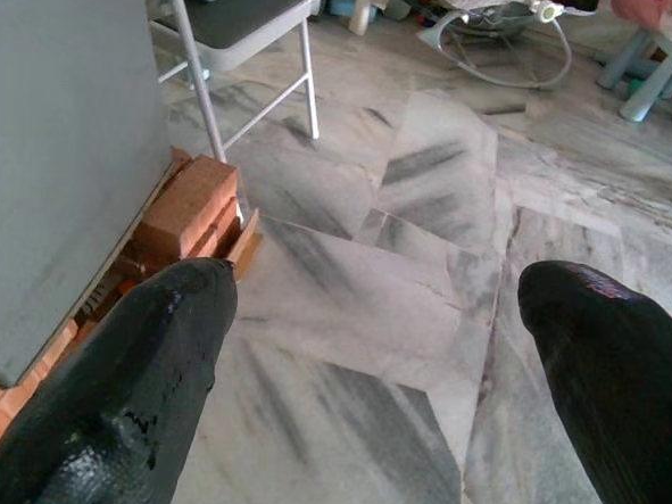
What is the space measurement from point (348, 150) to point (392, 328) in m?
0.57

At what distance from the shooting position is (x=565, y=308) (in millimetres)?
83

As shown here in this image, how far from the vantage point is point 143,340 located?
0.06m

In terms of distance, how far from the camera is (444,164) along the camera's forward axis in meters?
1.34

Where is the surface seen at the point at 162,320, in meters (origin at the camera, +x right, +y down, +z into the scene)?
(-0.025, 0.010, 0.068)

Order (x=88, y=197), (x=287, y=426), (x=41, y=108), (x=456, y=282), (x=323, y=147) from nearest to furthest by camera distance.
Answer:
(x=41, y=108) → (x=88, y=197) → (x=287, y=426) → (x=456, y=282) → (x=323, y=147)

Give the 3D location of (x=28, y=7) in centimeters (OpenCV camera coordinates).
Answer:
(-28.5, -22.7, 42.9)

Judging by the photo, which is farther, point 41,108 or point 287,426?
point 287,426

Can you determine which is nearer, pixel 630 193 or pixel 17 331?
pixel 17 331

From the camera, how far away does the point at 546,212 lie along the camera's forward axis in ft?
4.21

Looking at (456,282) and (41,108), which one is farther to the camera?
(456,282)

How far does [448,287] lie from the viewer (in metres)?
1.04

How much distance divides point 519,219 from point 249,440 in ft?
2.92

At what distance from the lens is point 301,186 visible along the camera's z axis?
1.18 m

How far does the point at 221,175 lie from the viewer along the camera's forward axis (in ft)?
2.89

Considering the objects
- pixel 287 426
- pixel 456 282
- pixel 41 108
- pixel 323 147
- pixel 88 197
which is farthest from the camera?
pixel 323 147

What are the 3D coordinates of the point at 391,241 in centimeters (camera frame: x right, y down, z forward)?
(13.3, -2.5, 110.2)

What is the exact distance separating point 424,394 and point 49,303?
63.4 cm

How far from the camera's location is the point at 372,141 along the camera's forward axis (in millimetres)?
1353

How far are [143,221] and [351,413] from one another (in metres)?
0.49

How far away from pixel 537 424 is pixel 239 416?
55.2 cm

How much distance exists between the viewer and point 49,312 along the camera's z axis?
22.48 inches

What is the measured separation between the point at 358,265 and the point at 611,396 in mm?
969
